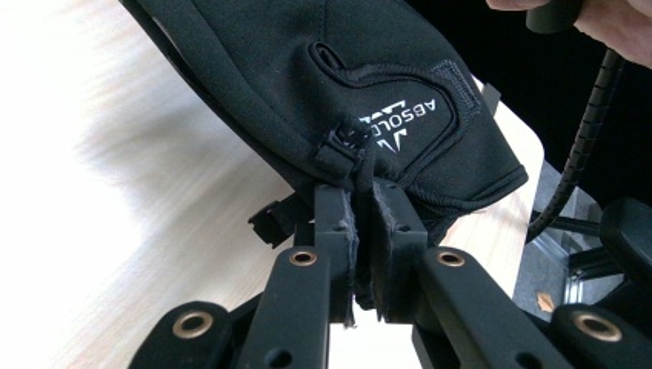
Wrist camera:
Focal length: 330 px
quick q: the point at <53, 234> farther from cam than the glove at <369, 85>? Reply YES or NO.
YES
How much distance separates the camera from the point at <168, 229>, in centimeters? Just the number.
16.8
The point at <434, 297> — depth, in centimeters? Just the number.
6.3
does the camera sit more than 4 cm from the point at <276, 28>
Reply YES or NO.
YES
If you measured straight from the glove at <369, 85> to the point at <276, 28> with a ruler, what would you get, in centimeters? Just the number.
3.4
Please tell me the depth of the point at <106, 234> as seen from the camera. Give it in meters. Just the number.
0.156
